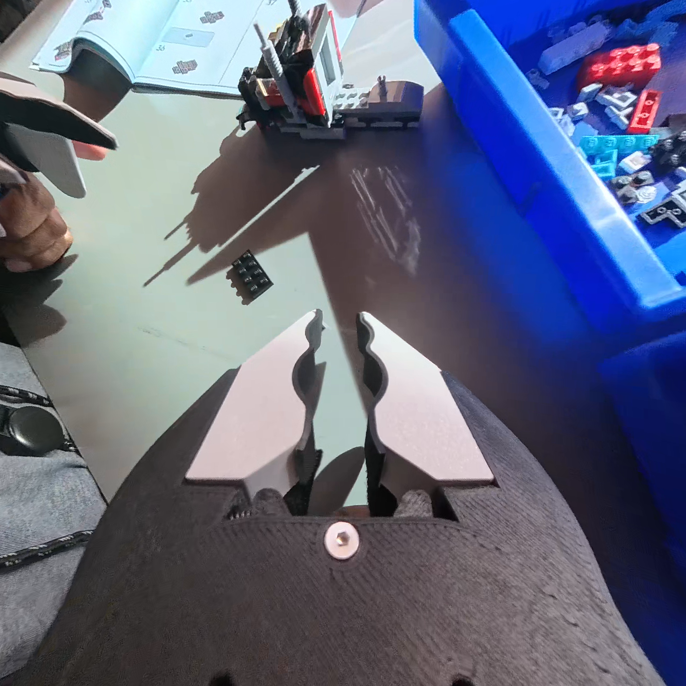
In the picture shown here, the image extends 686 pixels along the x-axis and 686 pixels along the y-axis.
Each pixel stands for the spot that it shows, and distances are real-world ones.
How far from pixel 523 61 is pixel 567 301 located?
159mm

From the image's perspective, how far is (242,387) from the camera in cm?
8.8

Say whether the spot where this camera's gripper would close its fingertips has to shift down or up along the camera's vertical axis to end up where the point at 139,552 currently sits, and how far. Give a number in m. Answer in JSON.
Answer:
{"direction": "down", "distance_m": 0.052}

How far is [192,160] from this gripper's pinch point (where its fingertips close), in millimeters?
197

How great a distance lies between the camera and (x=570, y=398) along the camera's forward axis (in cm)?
13.8

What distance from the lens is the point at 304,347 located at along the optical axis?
0.107m

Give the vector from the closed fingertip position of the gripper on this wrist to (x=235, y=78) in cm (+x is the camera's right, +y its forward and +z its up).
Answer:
(-8.9, 8.8, 20.7)

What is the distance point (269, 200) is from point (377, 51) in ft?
0.457

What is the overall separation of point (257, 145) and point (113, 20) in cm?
18.2

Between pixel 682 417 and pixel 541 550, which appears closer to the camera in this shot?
pixel 541 550

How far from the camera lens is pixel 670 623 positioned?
113 millimetres

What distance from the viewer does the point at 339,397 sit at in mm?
163

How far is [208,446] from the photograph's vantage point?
70mm

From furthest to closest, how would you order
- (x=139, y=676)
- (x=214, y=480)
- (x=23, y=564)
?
(x=23, y=564), (x=214, y=480), (x=139, y=676)

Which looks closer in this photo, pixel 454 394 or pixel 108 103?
pixel 454 394

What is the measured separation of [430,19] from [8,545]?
0.337 metres

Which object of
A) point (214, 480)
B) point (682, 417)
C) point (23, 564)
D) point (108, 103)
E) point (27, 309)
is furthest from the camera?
point (108, 103)

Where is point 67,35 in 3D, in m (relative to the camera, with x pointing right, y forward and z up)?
(-0.305, 0.319, 0.340)

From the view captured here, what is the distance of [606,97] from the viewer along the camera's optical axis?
0.157m

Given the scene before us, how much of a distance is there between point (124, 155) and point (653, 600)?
0.437 meters

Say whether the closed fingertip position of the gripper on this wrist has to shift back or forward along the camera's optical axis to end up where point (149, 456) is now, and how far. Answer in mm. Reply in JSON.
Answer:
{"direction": "back", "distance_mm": 85}

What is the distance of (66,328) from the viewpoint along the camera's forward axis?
22.3cm

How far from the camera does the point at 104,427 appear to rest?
194 mm

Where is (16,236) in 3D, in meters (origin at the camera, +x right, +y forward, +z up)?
(-0.228, 0.201, 0.074)

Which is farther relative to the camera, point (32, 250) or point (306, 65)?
point (32, 250)

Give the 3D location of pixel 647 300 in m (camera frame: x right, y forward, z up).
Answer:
(0.100, 0.094, 0.014)

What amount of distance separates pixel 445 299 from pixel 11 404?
0.921 ft
